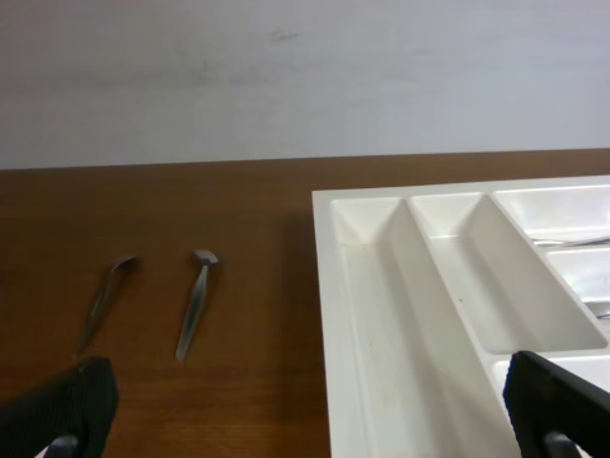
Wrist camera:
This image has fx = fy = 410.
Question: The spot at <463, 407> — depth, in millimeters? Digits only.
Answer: 262

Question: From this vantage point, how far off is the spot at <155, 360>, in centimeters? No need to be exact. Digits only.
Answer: 31

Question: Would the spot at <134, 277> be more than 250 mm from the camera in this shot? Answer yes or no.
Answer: Yes.

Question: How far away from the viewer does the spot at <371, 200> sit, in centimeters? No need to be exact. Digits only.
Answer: 40

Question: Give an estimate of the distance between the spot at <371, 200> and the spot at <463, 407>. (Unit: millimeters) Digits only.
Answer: 204

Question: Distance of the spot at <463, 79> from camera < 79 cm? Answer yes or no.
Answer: Yes.

